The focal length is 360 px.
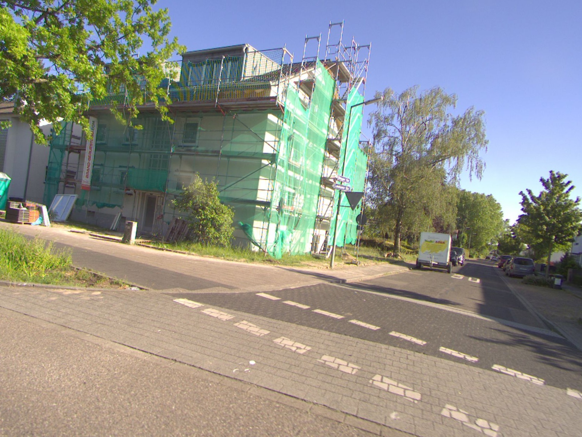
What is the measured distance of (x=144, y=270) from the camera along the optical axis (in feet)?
26.6

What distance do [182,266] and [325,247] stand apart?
14.4 m

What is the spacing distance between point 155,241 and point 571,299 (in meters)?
20.3

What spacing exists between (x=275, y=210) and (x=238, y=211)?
6.87ft

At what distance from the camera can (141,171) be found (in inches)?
730

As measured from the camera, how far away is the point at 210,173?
17.8 meters

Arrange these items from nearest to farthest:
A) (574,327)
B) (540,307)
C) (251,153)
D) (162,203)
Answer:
(574,327)
(540,307)
(251,153)
(162,203)

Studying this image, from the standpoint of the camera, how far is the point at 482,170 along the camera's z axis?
33.5 meters

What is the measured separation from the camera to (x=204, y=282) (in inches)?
306

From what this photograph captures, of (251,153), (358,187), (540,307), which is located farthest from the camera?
(358,187)

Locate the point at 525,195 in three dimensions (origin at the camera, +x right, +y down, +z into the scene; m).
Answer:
(16.16, -1.51, 25.81)

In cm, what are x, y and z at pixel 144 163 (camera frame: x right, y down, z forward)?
(-827, -298, 1998)

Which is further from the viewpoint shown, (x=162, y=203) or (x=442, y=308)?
(x=162, y=203)

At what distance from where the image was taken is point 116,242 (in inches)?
513

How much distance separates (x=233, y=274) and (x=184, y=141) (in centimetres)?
1036

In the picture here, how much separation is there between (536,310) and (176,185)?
16408mm

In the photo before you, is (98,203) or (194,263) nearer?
(194,263)

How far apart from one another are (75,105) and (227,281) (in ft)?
19.3

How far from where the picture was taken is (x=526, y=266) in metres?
31.6

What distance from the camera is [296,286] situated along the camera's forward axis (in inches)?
347

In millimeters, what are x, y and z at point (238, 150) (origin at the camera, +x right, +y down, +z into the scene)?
(-2514, -3093, 17144)

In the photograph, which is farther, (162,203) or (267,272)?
(162,203)

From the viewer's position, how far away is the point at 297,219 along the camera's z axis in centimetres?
2067
